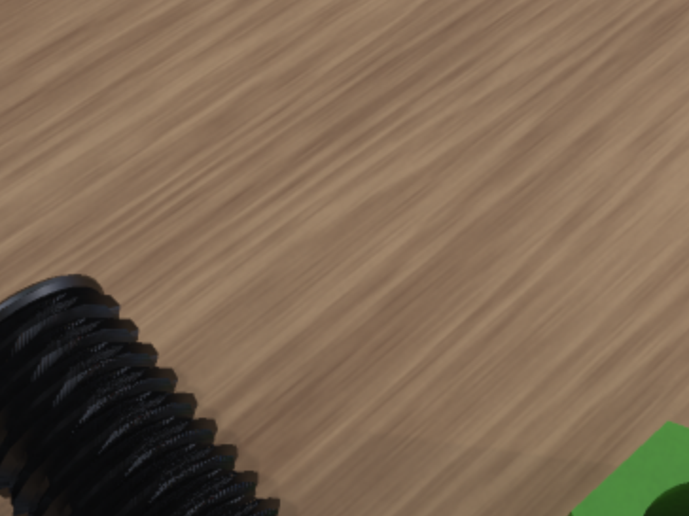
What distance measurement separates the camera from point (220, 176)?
15.4 centimetres

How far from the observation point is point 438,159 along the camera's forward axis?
159 mm

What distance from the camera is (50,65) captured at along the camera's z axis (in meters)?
0.159

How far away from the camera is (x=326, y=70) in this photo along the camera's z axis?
163 millimetres

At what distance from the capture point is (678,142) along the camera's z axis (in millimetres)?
164

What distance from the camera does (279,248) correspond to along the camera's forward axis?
15.0 centimetres

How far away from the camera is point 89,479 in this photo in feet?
0.364
